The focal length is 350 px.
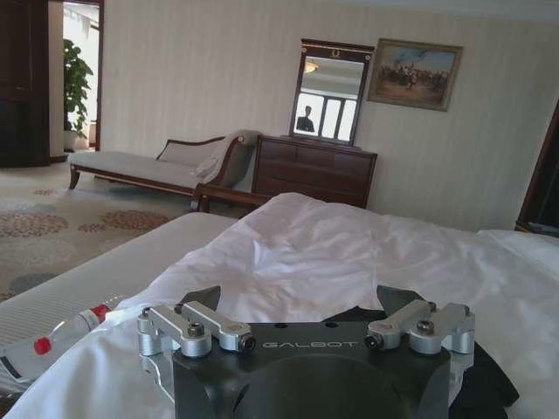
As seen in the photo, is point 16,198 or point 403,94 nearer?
point 16,198

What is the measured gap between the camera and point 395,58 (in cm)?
333.9

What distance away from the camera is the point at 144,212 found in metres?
3.185

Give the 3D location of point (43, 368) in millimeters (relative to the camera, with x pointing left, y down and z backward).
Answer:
(448, 291, -646)

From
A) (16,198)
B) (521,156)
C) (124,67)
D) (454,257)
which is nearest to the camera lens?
(454,257)

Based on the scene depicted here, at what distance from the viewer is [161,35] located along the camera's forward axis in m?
3.706

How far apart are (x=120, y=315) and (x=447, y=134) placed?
357.8cm

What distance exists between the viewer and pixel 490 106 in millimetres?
3281

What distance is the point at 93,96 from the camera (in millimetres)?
5082

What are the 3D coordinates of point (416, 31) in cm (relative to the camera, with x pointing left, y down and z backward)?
(-130.4, -175.7, -326.7)

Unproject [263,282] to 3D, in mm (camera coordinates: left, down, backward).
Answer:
(42, 168, -856)

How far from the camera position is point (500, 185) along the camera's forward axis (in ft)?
11.183

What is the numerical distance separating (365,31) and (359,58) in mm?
263

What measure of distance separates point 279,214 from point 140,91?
3258mm

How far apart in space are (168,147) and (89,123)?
2.159m

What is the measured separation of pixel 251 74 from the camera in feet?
11.903

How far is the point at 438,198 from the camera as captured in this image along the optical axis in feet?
11.642

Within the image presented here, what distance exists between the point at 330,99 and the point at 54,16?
11.279ft

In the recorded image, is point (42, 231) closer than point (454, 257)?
No

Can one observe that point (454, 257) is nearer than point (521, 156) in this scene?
Yes

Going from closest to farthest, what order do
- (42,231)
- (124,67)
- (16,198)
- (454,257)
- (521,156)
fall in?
(454,257) < (42,231) < (16,198) < (521,156) < (124,67)

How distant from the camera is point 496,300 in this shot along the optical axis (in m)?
0.910

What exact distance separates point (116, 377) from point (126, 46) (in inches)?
167.17
